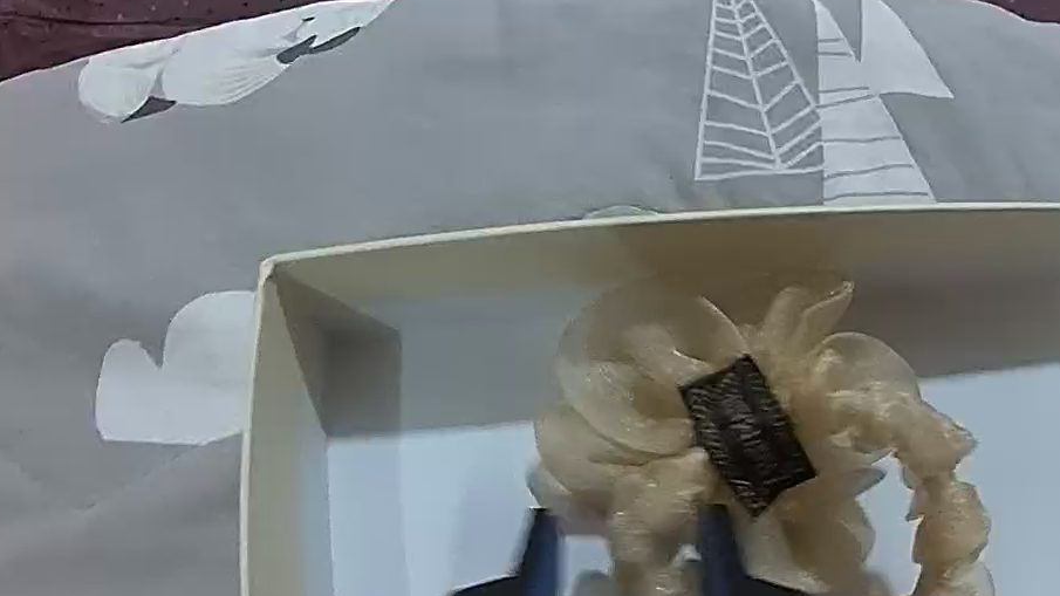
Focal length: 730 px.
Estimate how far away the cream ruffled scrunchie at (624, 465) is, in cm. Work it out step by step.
Physical size: about 7.7 cm
Opposite edges: (539, 499), (956, 469)
Size in the image = sqrt((956 - 539)^2 + (499 - 469)^2) = 418 px
Depth = focal length * physical size / size in the image = 730 * 7.7 / 418 = 13.4 cm
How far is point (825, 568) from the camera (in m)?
0.117
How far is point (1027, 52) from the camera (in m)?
0.189
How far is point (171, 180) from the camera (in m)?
0.156
